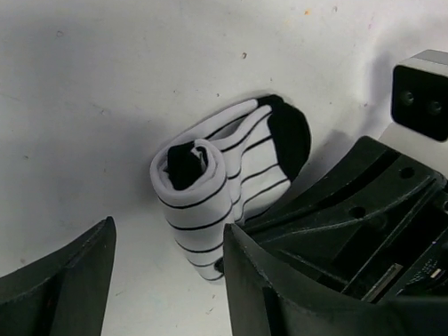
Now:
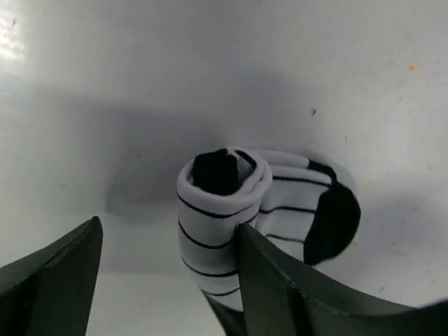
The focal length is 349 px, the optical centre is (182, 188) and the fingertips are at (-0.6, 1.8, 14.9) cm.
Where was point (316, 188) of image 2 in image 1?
[260, 123]
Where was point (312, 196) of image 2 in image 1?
[263, 127]
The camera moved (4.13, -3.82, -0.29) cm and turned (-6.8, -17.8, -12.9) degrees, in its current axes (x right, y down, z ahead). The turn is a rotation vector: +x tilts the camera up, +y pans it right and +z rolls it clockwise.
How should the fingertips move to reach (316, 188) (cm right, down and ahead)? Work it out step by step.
In image 1: (260, 123)
Lens distortion: small
Corrected for the turn = (260, 123) rotated by (6.8, 17.8, 12.9) degrees = (411, 103)
Shift in x = 411 − 316 = 95 px
Pixels from centre = 411 − 182 = 229 px
Depth = (focal length × move right − pixels from centre × move ahead) / shift = (349 × 4.13 − 229 × (-0.29)) / 95 = (1441.37 − (-66.41)) / 95 = 1507.78 / 95 = 15.9 cm
Right of the camera = (x − centre x) × depth / focal length = (316 − 182) × 15.9 / 349 = 6.1 cm
Down from the camera = (y − centre y) × depth / focal length = (188 − 188) × 15.9 / 349 = 0.0 cm
Offset = (right, down, depth) − fingertips = (6.1, 0.0, 15.9) − (-0.6, 1.8, 14.9) = (6.7, -1.8, 1.0) cm
Would closing now pinch that exact spot? no
